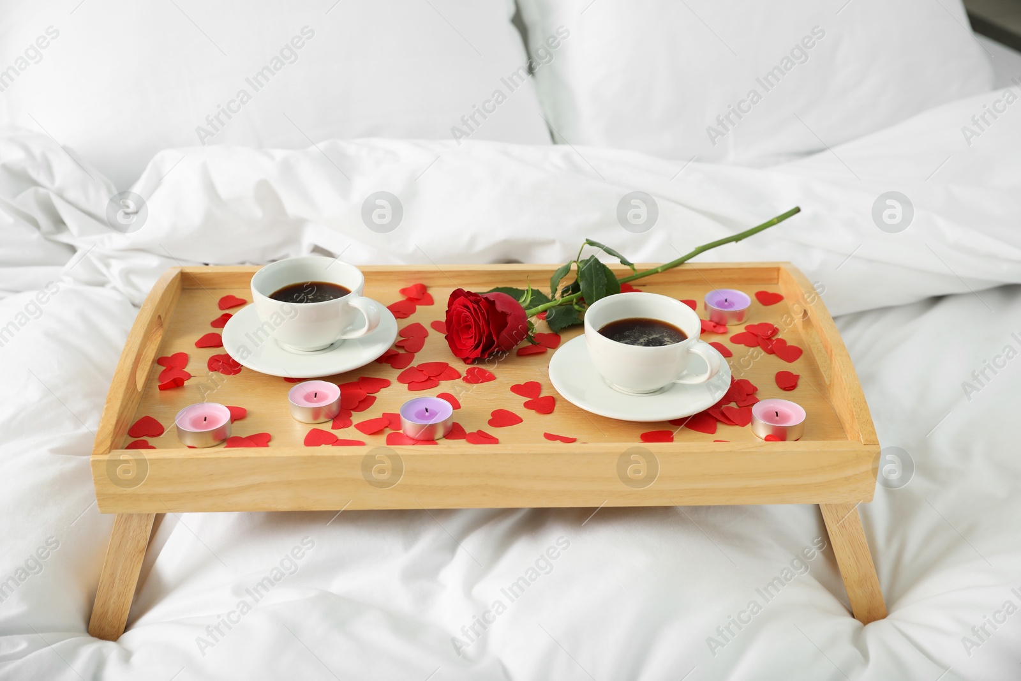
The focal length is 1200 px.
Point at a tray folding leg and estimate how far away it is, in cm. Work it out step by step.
Location: (120, 575)
Edge pixels: (102, 638), (137, 514)
Apparent size = sqrt((137 - 102)**2 + (638 - 514)**2) = 129 px
Real size ~ 8.9 cm
Distance from the camera = focal length * real size / apparent size = 1200 * 8.9 / 129 = 82.8 cm
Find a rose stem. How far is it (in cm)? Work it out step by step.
Location: (676, 261)
Edge pixels: (529, 314), (801, 210)
Apparent size = sqrt((801 - 529)**2 + (314 - 210)**2) = 291 px
Real size ~ 24.5 cm
Distance from the camera = focal length * real size / apparent size = 1200 * 24.5 / 291 = 101.0 cm
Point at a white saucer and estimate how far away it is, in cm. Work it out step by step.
Location: (623, 404)
Edge pixels: (549, 378), (719, 400)
Apparent size = sqrt((719 - 549)**2 + (400 - 378)**2) = 171 px
Real size ~ 12.2 cm
Distance from the camera = focal length * real size / apparent size = 1200 * 12.2 / 171 = 85.6 cm
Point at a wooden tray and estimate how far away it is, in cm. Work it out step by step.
Location: (478, 464)
Edge pixels: (104, 415), (864, 415)
Apparent size = 864 - 104 = 760 px
Real size ~ 51.6 cm
Distance from the camera = focal length * real size / apparent size = 1200 * 51.6 / 760 = 81.5 cm
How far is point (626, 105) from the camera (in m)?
1.303
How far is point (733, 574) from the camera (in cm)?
83.1
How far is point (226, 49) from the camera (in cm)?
122.4
